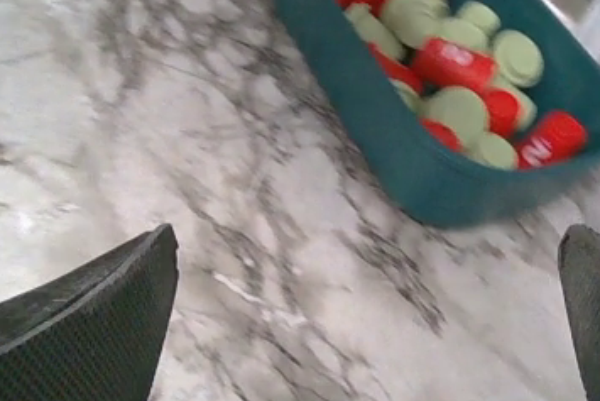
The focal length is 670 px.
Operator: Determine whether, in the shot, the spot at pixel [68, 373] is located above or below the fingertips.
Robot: The spot at pixel [68, 373] appears below the fingertips in the shot.
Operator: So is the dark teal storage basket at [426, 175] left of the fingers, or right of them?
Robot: That's right.
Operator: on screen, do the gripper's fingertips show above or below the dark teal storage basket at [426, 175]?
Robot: The gripper's fingertips appear below the dark teal storage basket at [426, 175] in the image.
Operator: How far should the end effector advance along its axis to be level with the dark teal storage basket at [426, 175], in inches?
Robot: Around 5.0 inches to go.
